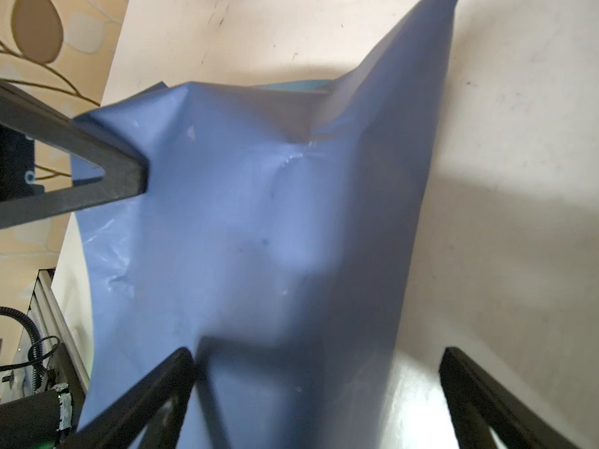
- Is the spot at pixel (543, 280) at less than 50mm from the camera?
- Nope.
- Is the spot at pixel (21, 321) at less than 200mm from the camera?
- Nope.
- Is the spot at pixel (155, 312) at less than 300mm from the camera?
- Yep.
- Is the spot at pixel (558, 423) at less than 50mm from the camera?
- Nope.
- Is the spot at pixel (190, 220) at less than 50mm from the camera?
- Nope.
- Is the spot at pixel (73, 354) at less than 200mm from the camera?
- Nope.
